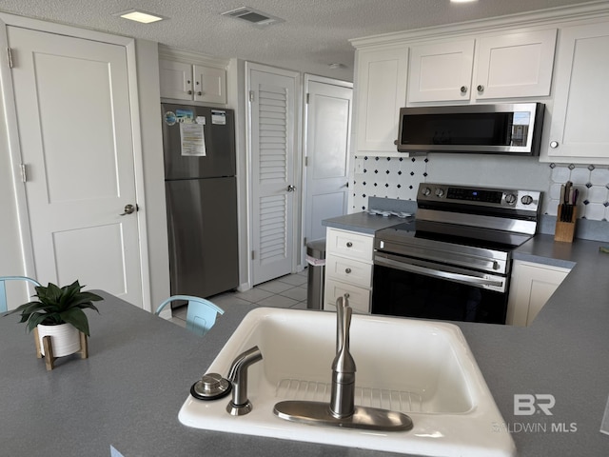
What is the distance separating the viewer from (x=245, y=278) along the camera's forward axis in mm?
4043

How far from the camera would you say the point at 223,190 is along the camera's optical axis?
12.0 ft

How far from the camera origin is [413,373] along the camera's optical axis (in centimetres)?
117

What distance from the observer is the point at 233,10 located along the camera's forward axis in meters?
2.30

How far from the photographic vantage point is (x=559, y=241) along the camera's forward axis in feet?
8.05

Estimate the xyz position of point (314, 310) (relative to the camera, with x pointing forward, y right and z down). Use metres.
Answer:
(1.32, 0.03, 0.26)

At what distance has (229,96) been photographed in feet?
12.2

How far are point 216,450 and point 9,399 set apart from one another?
585mm

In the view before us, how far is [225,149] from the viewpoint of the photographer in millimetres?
3637

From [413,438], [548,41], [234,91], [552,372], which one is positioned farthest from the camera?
[234,91]

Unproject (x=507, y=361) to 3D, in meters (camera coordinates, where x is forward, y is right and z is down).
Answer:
(1.06, 0.52, 0.34)

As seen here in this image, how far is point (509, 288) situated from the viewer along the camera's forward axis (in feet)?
7.29

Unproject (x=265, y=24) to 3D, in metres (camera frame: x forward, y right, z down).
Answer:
(2.54, -0.24, -1.24)

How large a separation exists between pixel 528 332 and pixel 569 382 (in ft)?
0.90

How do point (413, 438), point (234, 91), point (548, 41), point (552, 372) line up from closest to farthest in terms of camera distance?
point (413, 438) < point (552, 372) < point (548, 41) < point (234, 91)

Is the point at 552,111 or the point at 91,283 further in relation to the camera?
the point at 91,283

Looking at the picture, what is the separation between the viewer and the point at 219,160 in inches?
142

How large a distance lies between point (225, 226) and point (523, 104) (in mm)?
2495

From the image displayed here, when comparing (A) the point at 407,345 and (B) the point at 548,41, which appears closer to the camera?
(A) the point at 407,345

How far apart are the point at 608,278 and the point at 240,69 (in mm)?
3080

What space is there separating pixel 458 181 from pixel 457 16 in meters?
1.05

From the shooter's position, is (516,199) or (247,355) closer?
(247,355)

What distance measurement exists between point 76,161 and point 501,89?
2.71 meters
